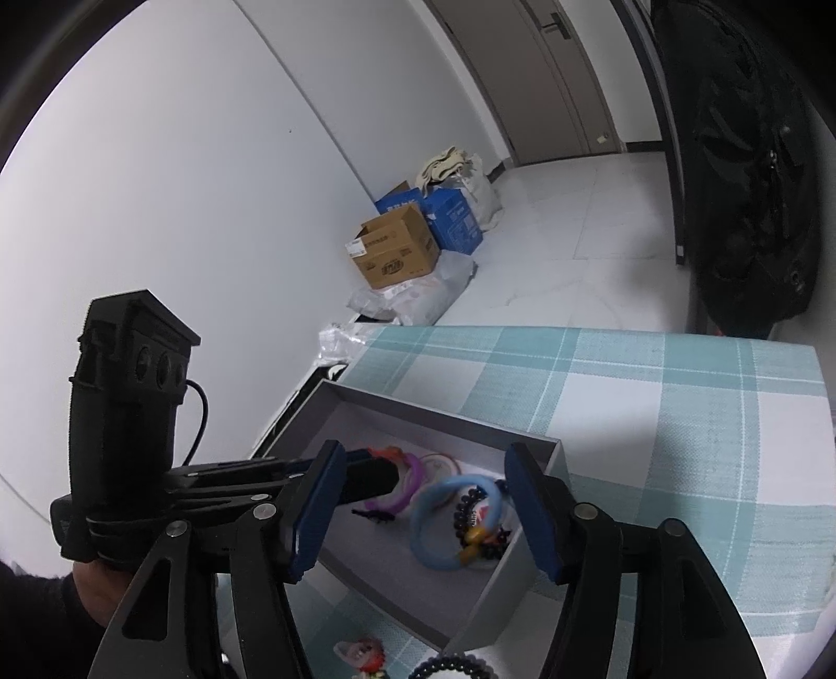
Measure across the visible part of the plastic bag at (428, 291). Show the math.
Physical span ≈ 41.2 cm
Edges: (372, 317), (473, 271)
Span in pixels = √((473 − 372)² + (317 − 271)²) = 111 px
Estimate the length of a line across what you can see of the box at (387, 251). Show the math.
Physical span ≈ 29.1 cm
Edges: (357, 266), (430, 232)
Span in pixels = √((430 − 357)² + (266 − 232)²) = 81 px
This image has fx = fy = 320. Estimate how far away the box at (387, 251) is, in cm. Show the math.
Depth = focal length × physical span / span in pixels = 320 × 29.1 / 81 = 115.0 cm
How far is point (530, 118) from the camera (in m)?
1.693
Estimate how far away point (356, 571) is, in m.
0.175
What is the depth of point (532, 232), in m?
1.254
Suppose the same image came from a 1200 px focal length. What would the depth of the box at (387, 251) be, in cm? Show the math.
Depth = focal length × physical span / span in pixels = 1200 × 29.1 / 81 = 431.1 cm
